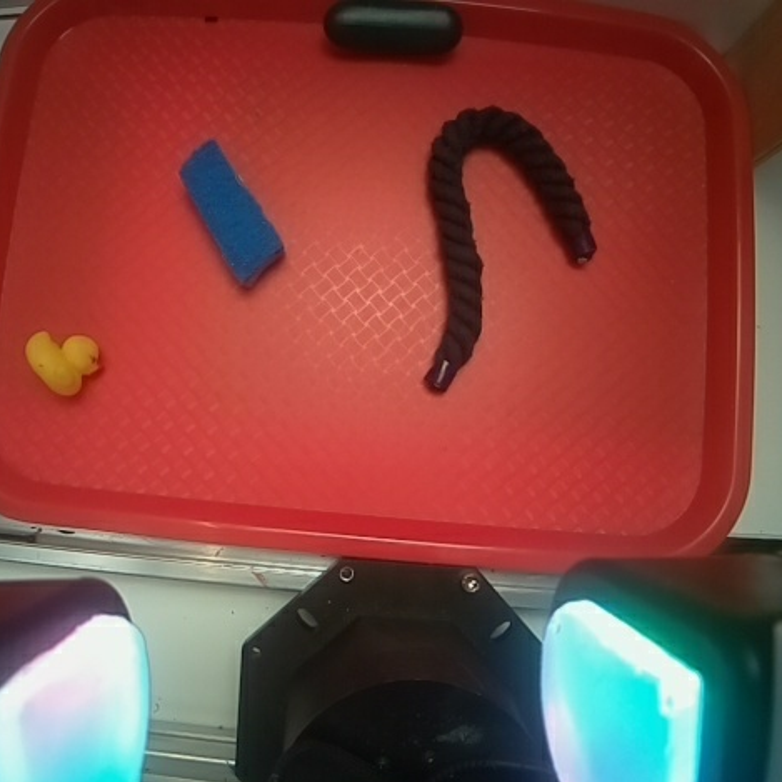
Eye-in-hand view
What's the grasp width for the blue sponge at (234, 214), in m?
0.029 m
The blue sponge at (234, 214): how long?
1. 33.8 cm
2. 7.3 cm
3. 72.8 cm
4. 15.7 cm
2.
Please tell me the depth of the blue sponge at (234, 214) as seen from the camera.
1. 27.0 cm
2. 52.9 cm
1.
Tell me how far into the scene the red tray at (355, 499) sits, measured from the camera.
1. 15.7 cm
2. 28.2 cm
2.
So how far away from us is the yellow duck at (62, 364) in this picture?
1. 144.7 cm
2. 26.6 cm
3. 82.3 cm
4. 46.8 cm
2.
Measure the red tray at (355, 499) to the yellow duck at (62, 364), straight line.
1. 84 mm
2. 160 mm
2.
